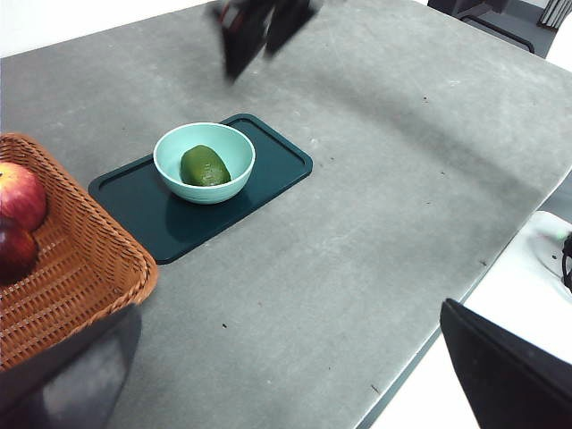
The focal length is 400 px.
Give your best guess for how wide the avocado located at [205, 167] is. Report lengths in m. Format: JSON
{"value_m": 0.056}
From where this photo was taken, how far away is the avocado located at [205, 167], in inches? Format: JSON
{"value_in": 19.7}
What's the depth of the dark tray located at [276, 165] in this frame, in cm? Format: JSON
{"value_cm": 57.5}
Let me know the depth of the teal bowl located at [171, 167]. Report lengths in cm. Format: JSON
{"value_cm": 51.8}
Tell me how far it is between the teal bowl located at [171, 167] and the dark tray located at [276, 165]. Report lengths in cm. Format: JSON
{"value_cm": 14.4}
